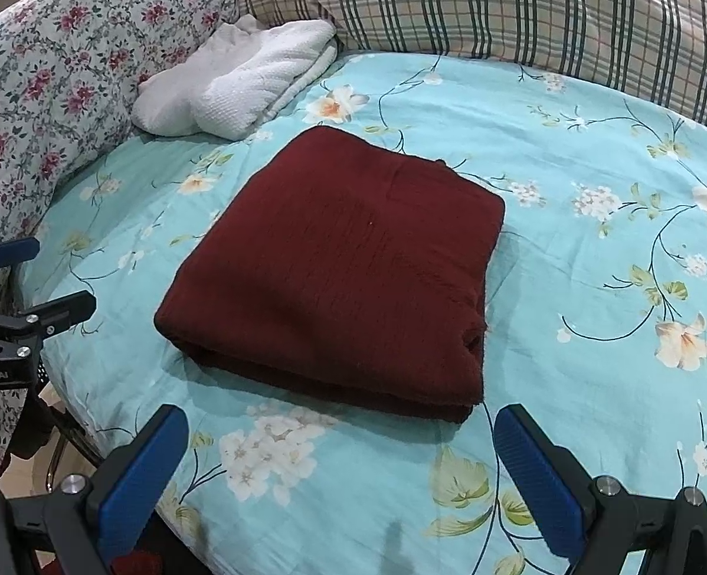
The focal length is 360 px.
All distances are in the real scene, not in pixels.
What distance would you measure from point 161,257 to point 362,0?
0.547 metres

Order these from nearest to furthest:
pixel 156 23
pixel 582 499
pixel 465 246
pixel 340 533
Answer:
pixel 582 499 → pixel 340 533 → pixel 465 246 → pixel 156 23

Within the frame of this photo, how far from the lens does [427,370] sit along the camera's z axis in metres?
0.188

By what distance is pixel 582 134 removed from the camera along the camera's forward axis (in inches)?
14.98

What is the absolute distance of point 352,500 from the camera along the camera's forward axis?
0.191 meters

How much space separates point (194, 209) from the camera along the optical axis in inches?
16.23

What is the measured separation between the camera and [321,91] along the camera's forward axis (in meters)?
0.545

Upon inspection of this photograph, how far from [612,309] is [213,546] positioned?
355 millimetres

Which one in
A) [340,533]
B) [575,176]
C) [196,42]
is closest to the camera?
[340,533]

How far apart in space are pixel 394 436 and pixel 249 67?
1.959ft

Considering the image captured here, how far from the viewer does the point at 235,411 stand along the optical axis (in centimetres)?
23.7

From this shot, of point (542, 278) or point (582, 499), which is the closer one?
point (582, 499)

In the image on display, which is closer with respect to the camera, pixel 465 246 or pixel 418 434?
pixel 418 434

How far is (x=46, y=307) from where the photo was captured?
0.143 metres

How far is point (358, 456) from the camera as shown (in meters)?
0.208

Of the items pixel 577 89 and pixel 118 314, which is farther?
pixel 577 89

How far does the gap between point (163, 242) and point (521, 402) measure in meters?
0.391

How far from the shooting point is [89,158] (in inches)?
19.03

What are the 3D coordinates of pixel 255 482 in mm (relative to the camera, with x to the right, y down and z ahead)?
(-62, 125, 204)

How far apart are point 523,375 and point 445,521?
0.370 ft

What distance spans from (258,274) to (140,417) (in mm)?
156

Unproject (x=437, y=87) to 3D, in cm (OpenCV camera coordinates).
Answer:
(13.1, -31.1, 49.5)

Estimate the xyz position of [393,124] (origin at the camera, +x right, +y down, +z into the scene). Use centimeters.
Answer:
(5.7, -22.5, 46.6)
